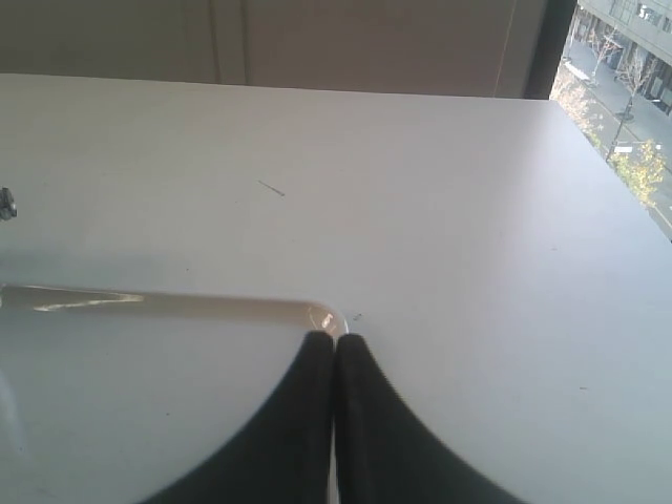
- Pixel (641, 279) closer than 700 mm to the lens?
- yes
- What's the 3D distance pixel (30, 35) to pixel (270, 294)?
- In the real scene, pixel (30, 35) and pixel (270, 294) are separated by 638 mm, point to point.
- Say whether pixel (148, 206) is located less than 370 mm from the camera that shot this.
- no
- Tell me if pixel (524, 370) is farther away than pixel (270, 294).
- no
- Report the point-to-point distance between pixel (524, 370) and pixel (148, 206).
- Between pixel (524, 370) and pixel (148, 206), the distance is 355 mm.
